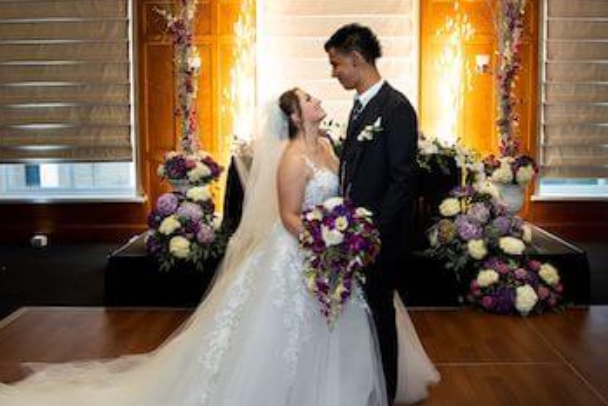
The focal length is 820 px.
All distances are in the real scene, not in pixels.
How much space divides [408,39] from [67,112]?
3.94 meters

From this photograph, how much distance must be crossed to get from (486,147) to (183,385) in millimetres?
6386

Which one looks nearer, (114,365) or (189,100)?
(114,365)

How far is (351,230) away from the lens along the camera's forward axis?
3.30 metres

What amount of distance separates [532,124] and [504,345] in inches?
186

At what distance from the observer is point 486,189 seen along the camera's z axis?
19.9ft

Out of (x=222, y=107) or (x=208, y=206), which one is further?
(x=222, y=107)

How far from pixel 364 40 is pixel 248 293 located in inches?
48.1

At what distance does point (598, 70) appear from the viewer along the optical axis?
30.1 feet

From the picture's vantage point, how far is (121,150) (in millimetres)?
9353

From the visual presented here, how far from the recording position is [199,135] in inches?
361

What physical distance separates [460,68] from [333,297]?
20.4 ft

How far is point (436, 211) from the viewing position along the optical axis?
253 inches

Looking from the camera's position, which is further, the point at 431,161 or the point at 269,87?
the point at 269,87

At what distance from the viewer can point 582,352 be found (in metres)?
4.91

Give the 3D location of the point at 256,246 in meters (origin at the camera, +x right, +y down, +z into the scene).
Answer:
(-0.22, 0.20, 3.76)

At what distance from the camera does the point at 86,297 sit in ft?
21.8

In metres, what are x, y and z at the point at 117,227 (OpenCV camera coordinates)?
(-2.13, 0.28, 9.36)

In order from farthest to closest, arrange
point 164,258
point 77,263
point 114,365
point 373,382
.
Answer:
point 77,263
point 164,258
point 114,365
point 373,382

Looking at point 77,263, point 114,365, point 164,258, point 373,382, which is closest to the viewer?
point 373,382

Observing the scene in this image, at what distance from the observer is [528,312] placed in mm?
5710

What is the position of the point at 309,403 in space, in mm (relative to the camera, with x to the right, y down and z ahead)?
(22, 831, 3388)

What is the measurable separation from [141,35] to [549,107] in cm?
467
